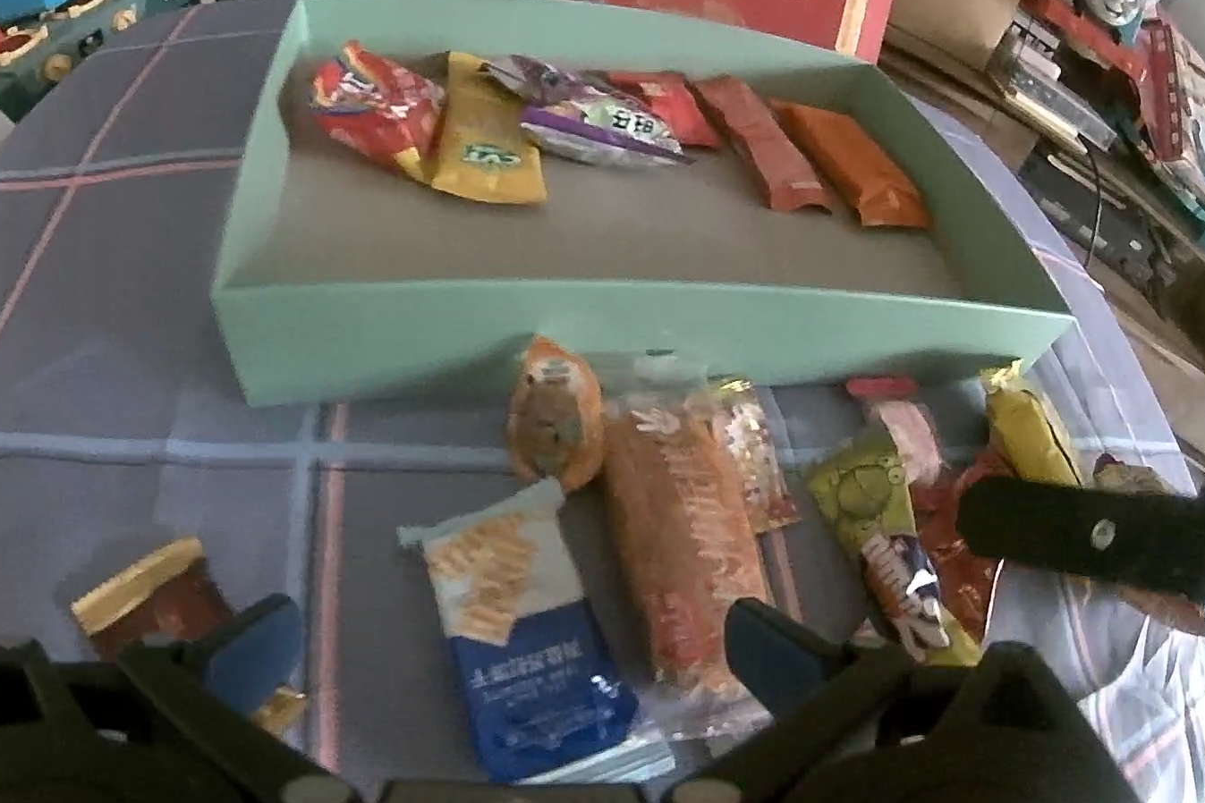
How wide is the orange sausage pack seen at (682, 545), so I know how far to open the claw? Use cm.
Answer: 4.0 cm.
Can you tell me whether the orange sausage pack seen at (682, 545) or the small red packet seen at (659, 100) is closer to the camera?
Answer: The orange sausage pack.
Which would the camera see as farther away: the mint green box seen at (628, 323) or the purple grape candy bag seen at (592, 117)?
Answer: The purple grape candy bag.
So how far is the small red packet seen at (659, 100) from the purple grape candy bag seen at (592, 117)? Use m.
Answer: 0.080 m.
